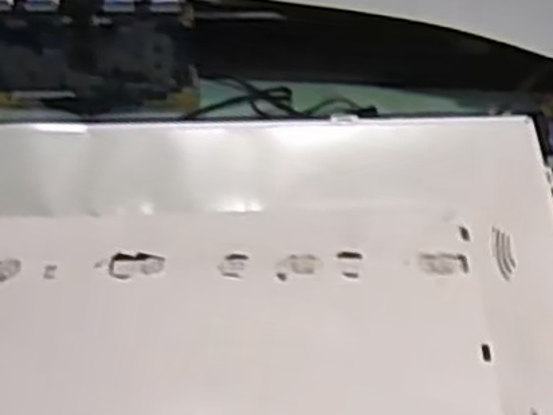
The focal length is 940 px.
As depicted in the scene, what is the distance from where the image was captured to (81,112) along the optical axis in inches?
35.13

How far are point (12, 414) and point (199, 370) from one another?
0.126m

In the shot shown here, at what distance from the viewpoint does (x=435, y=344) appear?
0.654 meters

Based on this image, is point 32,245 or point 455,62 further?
point 455,62

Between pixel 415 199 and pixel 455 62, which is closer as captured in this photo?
pixel 415 199

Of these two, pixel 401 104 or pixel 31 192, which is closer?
pixel 31 192

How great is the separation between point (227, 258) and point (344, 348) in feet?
0.383

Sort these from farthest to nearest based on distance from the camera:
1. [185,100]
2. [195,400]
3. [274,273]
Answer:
[185,100], [274,273], [195,400]

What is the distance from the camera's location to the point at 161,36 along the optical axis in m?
0.850

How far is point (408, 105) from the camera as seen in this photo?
0.900 metres

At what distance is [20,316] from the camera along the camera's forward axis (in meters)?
0.674

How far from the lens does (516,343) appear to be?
0.641m

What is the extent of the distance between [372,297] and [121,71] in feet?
1.026

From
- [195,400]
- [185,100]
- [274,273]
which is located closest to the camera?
[195,400]

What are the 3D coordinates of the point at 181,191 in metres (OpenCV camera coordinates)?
(-0.075, -0.013, 0.747)

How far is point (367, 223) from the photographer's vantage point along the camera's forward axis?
2.403ft

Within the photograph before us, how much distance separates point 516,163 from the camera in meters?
0.730

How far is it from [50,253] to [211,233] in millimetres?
124

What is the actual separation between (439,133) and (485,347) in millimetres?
193

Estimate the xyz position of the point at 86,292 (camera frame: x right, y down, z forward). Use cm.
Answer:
(-14.0, 6.2, 69.0)

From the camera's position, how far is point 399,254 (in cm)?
71.3

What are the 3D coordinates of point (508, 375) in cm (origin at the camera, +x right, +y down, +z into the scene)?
(15.6, 11.3, 62.8)

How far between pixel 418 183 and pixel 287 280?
0.455ft
